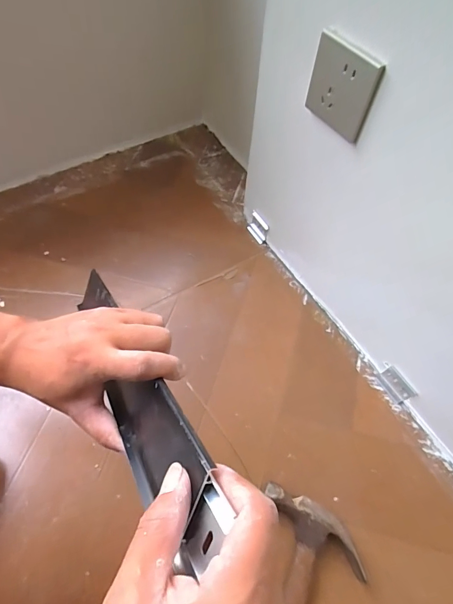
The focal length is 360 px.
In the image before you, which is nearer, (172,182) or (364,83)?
(364,83)

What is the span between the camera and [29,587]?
44.7cm

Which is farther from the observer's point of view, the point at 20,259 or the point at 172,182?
the point at 172,182

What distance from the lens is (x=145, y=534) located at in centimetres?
17.6

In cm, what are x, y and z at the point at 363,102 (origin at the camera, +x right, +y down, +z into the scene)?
(14.7, -21.5, 38.8)

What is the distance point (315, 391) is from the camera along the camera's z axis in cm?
57.8

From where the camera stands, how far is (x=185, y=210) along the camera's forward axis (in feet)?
2.52

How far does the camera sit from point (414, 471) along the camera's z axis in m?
0.52

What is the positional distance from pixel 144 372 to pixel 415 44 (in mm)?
697

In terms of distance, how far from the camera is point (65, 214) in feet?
2.43

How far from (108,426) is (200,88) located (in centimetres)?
79.9

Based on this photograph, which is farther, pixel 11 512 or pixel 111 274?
pixel 111 274

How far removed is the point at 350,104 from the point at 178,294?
39.8 centimetres

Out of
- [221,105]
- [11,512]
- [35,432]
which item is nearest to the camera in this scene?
[11,512]

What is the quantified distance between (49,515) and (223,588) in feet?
1.47

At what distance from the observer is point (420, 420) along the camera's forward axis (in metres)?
0.57

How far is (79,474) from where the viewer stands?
51.1 centimetres

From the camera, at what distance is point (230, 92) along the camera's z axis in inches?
33.82

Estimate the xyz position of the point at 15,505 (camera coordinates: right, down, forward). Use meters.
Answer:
(-0.285, 0.275, 0.489)

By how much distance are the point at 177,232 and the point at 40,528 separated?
535 mm

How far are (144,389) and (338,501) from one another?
38.5 cm

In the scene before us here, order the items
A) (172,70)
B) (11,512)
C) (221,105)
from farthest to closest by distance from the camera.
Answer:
(221,105), (172,70), (11,512)

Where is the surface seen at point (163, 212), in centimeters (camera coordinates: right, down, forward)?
(-13.2, -19.0, 76.4)
